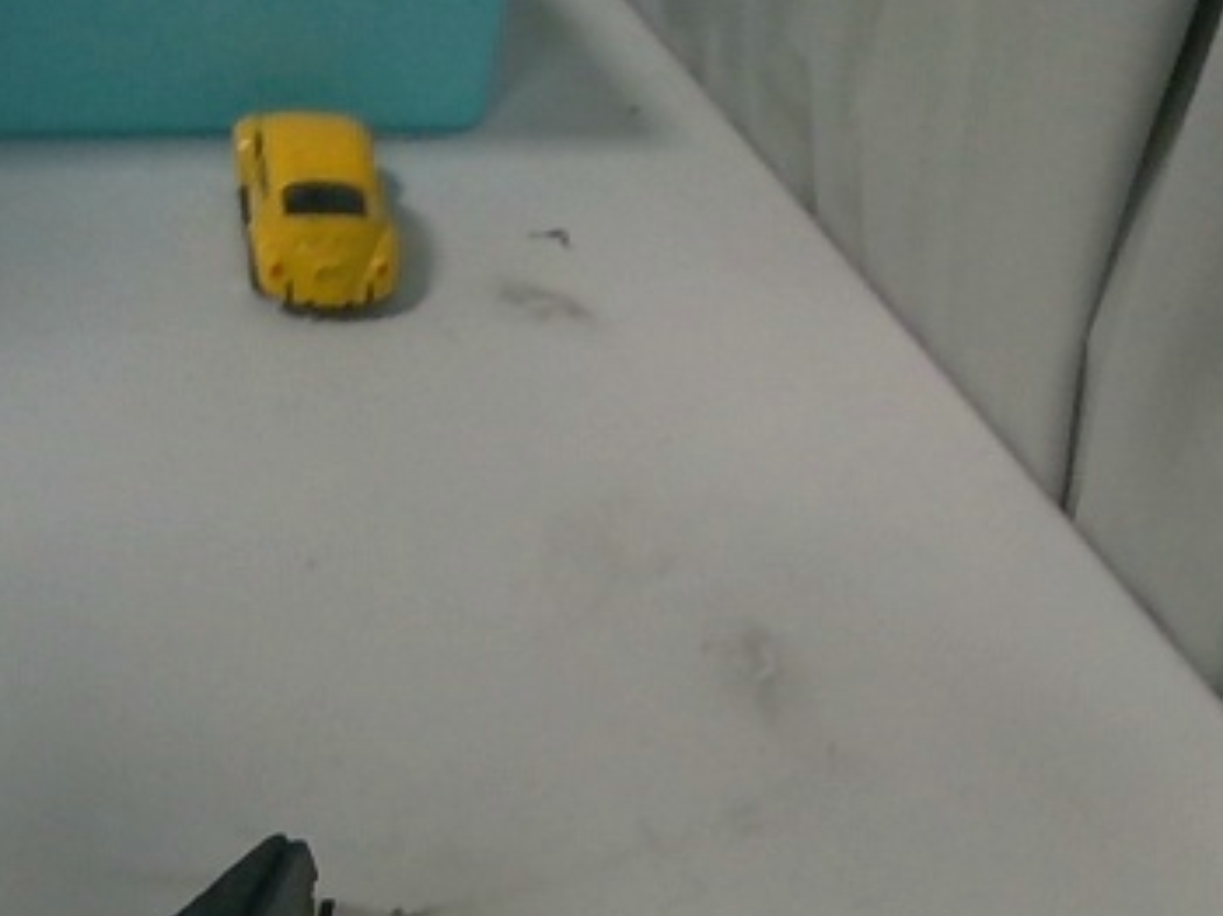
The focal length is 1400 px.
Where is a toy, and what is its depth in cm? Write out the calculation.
Location: (309, 187)
Edge pixels: (244, 217), (386, 202)
Size in the image = √((386 - 244)² + (217 - 202)²) = 143 px
Physical size ≈ 4.6 cm
Distance from the camera = focal length · physical size / size in the image = 1400 · 4.6 / 143 = 45.0 cm
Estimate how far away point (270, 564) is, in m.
0.374
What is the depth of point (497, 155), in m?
0.585
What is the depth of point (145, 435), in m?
0.400
